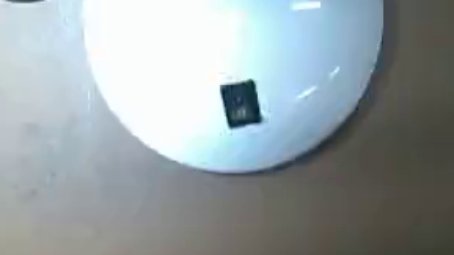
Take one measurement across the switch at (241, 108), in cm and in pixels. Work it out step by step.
Real size ≈ 2.0 cm
Edges: (236, 82), (245, 124)
Size in the image = √((245 − 236)² + (124 − 82)²) = 43 px
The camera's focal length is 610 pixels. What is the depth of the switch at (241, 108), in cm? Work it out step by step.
Depth = focal length × real size / size in the image = 610 × 2.0 / 43 = 28.4 cm
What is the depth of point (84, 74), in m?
0.302
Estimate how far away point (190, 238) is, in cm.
30.9
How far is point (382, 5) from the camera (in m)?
0.275
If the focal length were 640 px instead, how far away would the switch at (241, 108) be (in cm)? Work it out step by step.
Depth = focal length × real size / size in the image = 640 × 2.0 / 43 = 29.8 cm
